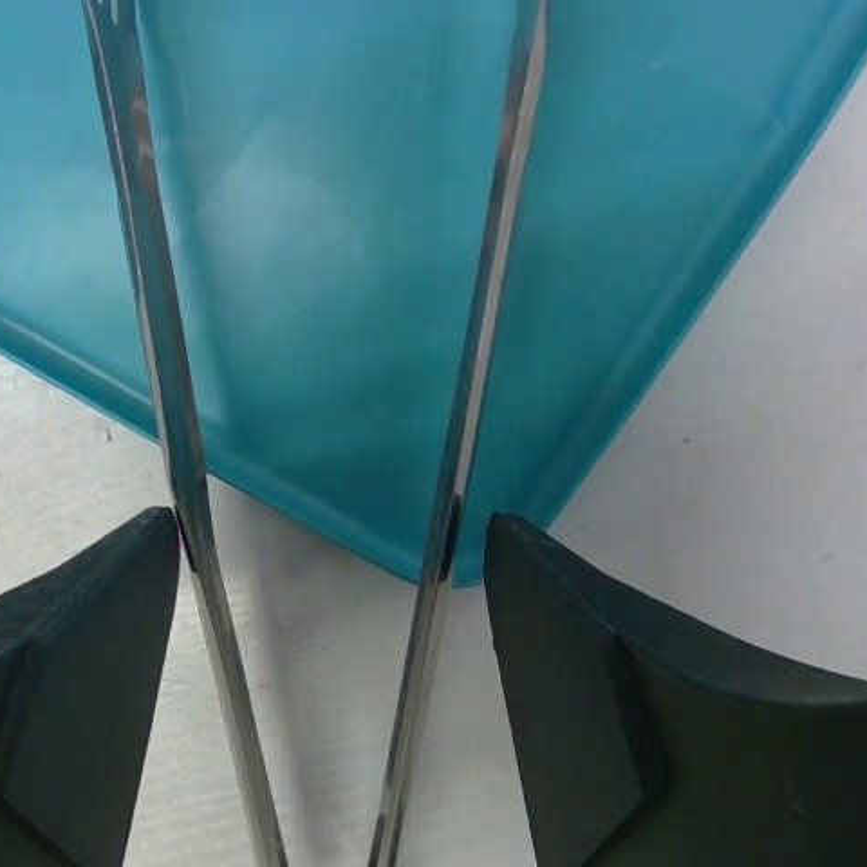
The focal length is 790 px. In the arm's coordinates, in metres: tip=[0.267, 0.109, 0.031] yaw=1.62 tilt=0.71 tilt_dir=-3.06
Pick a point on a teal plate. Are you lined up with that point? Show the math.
Teal plate: pixel (344, 237)
Going straight down, the gripper lands at: (333, 495)
Error right in the image ≈ 0.002 m
Error up in the image ≈ 0.056 m
Image right, in the arm's axes = (cos(yaw), sin(yaw)) = (cos(1.62), sin(1.62)) = (-0.049, 0.999)
Image up, in the arm's axes = (-sin(yaw), cos(yaw)) = (-0.999, -0.049)
Move = error right · image right + error up · image up = 0.002 · (-0.049, 0.999) + 0.056 · (-0.999, -0.049) = (-0.056, -0.001) m
New position = tip + move = (0.267, 0.109) + (-0.056, -0.001) = (0.211, 0.108) m
Length of the move = √((-0.056)² + (-0.001)²) = 0.056 m
Lined up (within 0.02 m)? 0.056 ≥ 0.02, so no
